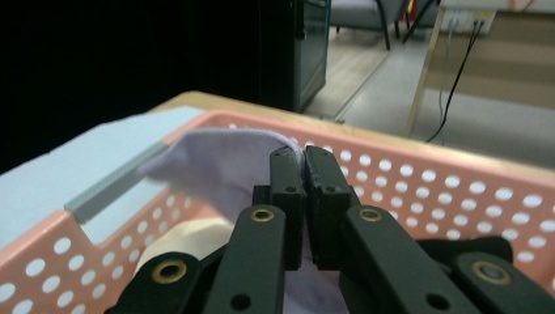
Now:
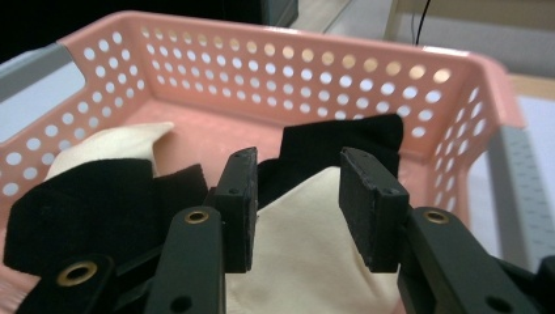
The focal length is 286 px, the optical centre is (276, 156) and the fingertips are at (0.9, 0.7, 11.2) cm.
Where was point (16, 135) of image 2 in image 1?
[115, 234]
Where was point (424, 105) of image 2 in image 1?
[534, 231]
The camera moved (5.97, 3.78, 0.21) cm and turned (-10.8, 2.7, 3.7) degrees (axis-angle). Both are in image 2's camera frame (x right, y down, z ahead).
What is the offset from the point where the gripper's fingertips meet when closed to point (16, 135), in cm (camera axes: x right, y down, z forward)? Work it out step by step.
Same point in image 1: (115, 234)
Lens distortion: small
Without the rotation = (115, 234) rotated by (10.8, -2.7, -3.7) degrees = (107, 190)
Disparity in x = 107 - 16 = 91 px
Pixels from centre = 107 - 276 = -169 px
Depth = (focal length × move right - pixels from centre × move ahead) / disparity = (286 × 5.97 - (-169) × 0.21) / 91 = (1707.42 - (-35.49)) / 91 = 1742.91 / 91 = 19.2 cm
Right of the camera ≈ -17.7 cm
Down from the camera ≈ -1.4 cm
From the fingertips = (right, down, depth) - fingertips = (-17.7, -1.4, 19.2) - (0.9, 0.7, 11.2) = (-18.6, -2.1, 8.0) cm
Between the fingers? no
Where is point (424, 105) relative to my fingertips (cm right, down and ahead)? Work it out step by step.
Same point in image 1: (534, 231)
Lens distortion: small
Without the rotation = (534, 231) rotated by (10.8, -2.7, -3.7) degrees = (507, 159)
Disparity in x = 507 - 424 = 83 px
Pixels from centre = 507 - 276 = 231 px
Depth = (focal length × move right - pixels from centre × move ahead) / disparity = (286 × 5.97 - 231 × 0.21) / 83 = (1707.42 - 48.51) / 83 = 1658.91 / 83 = 20.0 cm
Right of the camera = (x - centre x) × depth / focal length = (424 - 276) × 20.0 / 286 = 10.3 cm
Down from the camera = (y - centre y) × depth / focal length = (105 - 156) × 20.0 / 286 = -3.6 cm
From the fingertips = (right, down, depth) - fingertips = (10.3, -3.6, 20.0) - (0.9, 0.7, 11.2) = (9.4, -4.3, 8.8) cm
Between the fingers? no
